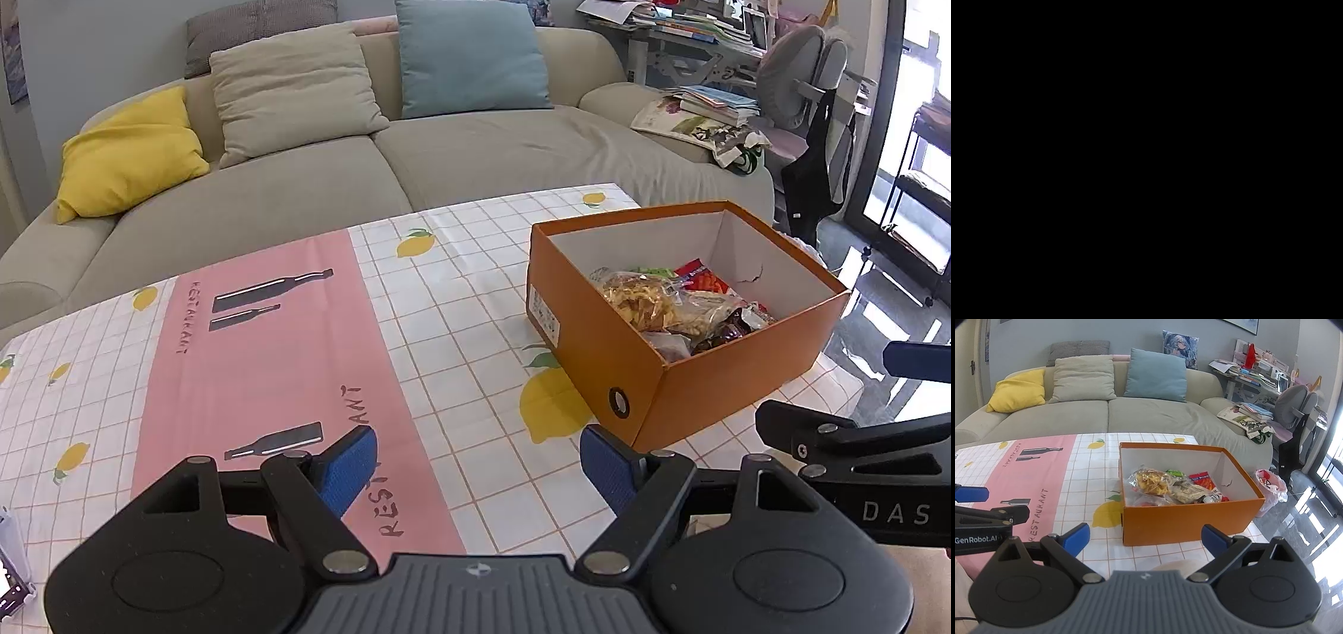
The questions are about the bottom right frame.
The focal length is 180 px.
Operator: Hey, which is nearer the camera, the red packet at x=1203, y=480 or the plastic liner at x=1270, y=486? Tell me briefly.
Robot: Looks like the red packet.
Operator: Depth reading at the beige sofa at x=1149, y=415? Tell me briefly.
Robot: The depth is 89.5 centimeters.
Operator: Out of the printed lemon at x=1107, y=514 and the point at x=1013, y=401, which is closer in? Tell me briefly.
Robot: The printed lemon at x=1107, y=514 is closest.
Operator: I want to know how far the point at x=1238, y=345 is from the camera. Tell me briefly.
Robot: Looks like 122.3 centimeters.
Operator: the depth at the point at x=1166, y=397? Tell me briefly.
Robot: Its depth is about 118.0 centimeters.
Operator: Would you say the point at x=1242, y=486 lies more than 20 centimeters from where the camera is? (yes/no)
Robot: Yes
